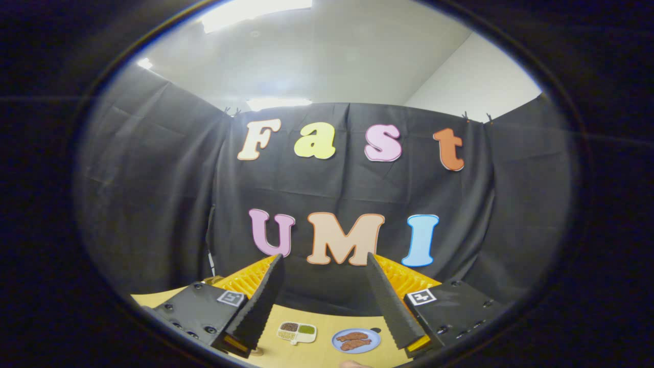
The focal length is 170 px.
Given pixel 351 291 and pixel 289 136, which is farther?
pixel 289 136

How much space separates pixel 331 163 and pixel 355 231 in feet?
1.254

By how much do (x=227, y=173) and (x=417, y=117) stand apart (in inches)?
48.23

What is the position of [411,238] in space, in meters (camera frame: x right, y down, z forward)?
(0.363, 0.252, 0.671)

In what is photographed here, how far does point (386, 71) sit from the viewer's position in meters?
1.485

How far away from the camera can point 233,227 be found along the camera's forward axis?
2.972ft

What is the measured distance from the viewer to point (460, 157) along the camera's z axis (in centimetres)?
66.2

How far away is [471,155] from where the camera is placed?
2.092 ft

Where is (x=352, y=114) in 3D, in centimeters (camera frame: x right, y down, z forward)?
(11.8, -48.1, 83.7)

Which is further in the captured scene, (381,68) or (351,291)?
(381,68)

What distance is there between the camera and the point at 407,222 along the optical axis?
689 mm

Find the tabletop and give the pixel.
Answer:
(317, 352)

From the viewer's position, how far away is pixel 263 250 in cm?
83.8

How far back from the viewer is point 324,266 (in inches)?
29.19

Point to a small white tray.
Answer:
(297, 332)

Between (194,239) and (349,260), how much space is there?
0.999 meters

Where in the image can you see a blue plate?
[356, 340]

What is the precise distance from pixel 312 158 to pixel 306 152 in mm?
53

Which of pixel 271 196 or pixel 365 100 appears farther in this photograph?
pixel 365 100

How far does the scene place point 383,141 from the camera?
0.774m

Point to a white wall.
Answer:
[475, 87]
